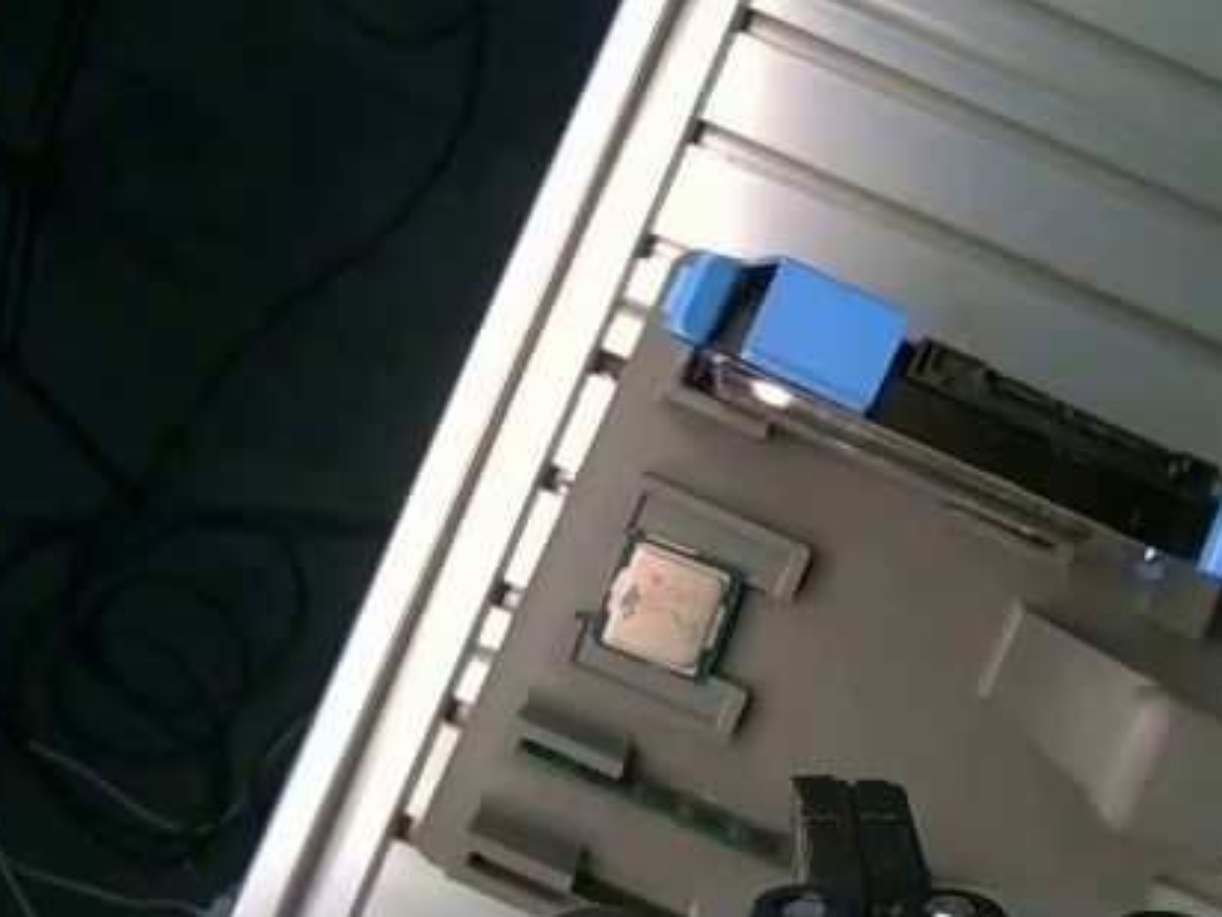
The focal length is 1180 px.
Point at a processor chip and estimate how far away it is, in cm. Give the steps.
Position in the image: (668, 597)
Edge pixels: (611, 584), (724, 628)
Apparent size = sqrt((724 - 611)**2 + (628 - 584)**2) = 121 px
Actual size ~ 3.6 cm
Depth = focal length * actual size / apparent size = 1180 * 3.6 / 121 = 35.1 cm
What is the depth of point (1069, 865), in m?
0.366
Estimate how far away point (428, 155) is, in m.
1.181
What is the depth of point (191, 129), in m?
1.172
